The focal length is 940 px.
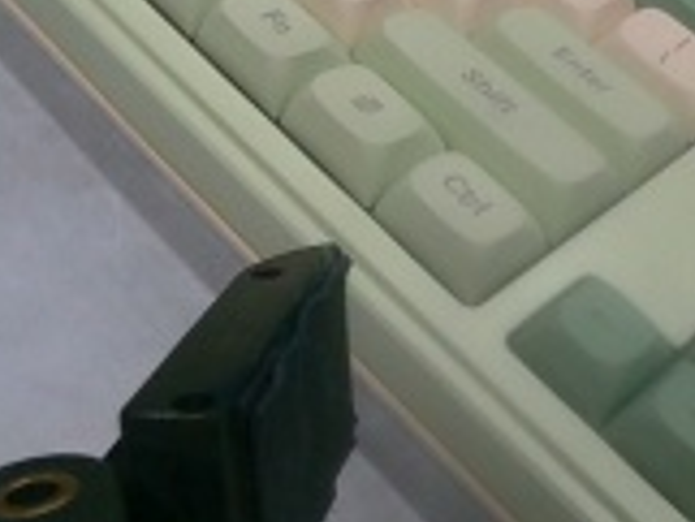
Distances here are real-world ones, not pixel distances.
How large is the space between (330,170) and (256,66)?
0.072 feet

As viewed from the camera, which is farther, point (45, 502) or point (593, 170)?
point (593, 170)

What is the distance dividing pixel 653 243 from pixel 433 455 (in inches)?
1.96

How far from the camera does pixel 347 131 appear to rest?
0.151 m

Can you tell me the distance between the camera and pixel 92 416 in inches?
5.89

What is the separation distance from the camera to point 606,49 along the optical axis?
0.172 metres

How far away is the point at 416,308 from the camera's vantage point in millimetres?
141

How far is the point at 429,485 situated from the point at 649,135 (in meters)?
0.069

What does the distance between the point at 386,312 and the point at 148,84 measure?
0.058 metres

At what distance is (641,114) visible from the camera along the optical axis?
0.158 m

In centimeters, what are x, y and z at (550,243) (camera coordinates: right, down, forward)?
(3.3, -0.3, 14.8)

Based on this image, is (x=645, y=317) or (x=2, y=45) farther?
(x=2, y=45)

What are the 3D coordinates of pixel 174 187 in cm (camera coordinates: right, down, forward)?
(-2.9, -1.3, 17.6)

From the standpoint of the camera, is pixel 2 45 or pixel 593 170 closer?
pixel 593 170

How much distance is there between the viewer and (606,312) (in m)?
0.134

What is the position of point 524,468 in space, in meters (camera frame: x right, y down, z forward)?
(0.025, 0.029, 0.129)

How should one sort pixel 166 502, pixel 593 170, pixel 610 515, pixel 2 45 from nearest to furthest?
pixel 166 502, pixel 610 515, pixel 593 170, pixel 2 45

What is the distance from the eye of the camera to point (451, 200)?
0.144 meters

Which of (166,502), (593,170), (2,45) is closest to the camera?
(166,502)

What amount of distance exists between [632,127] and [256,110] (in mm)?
64

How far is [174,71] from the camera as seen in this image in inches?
6.56

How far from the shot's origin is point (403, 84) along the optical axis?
16.3cm

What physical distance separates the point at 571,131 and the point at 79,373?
8.7 cm
